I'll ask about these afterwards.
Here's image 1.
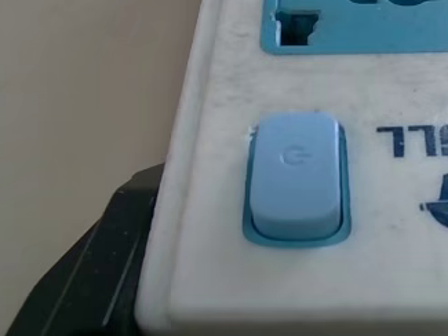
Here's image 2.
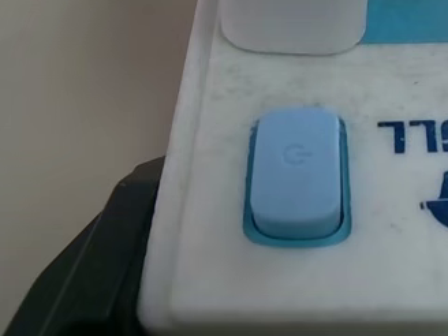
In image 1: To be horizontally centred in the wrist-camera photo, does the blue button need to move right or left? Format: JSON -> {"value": "left"}
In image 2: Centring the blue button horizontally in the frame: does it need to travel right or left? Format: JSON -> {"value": "left"}
